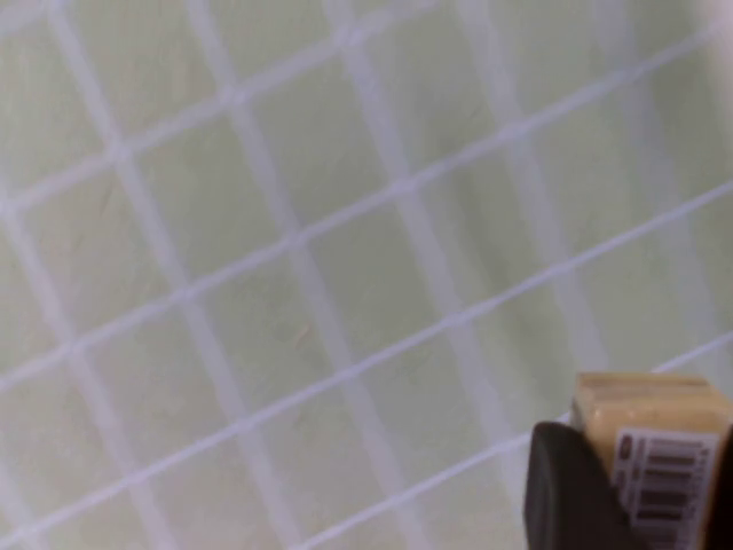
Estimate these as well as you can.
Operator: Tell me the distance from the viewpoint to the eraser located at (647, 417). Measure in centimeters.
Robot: 10.5
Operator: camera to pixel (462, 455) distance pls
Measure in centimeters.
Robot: 25.2
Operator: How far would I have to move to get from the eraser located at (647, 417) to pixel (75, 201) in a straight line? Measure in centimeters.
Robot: 19.4
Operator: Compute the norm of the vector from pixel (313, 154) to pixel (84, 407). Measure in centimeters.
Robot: 11.7
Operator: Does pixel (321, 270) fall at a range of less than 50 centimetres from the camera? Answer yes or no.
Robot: yes
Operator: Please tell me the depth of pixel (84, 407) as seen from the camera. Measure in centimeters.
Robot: 24.1
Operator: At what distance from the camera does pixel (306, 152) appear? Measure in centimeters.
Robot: 23.4
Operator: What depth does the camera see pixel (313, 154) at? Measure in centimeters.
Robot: 23.4
